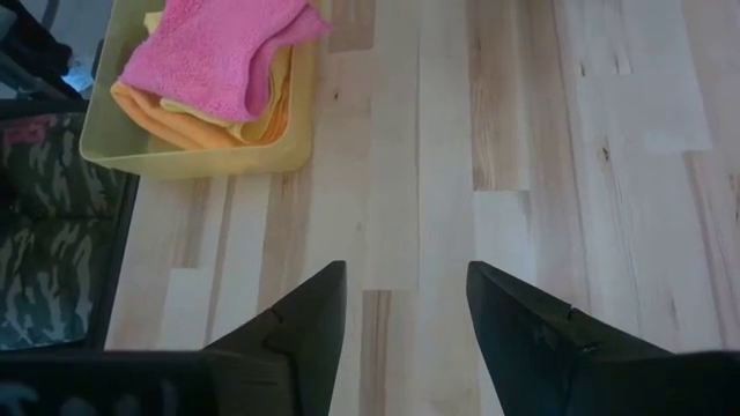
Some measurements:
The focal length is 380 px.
**Along the horizontal axis, is the hot pink towel near (199, 64) left of the end effector? Write 1 for yes and 0 for no.**
1

**Tell me: right or left, which direction moves the gripper toward the yellow tray near (119, 146)?**
Left

**Tell me whether the yellow tray near (119, 146) needs to go down or up in the image to reach the hot pink towel near (199, 64).**
Up

